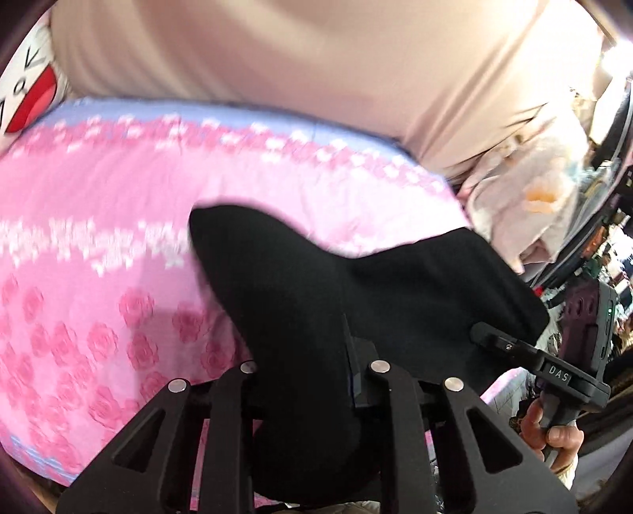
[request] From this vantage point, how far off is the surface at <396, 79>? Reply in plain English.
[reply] 418 mm from the camera.
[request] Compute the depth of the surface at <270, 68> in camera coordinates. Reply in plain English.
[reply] Somewhere near 367 mm.
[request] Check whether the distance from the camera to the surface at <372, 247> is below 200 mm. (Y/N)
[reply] N
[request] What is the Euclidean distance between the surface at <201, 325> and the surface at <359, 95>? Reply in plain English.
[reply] 539 mm
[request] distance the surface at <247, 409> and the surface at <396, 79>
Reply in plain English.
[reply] Approximately 604 mm.
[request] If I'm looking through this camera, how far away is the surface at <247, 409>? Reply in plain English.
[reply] Approximately 62 mm.
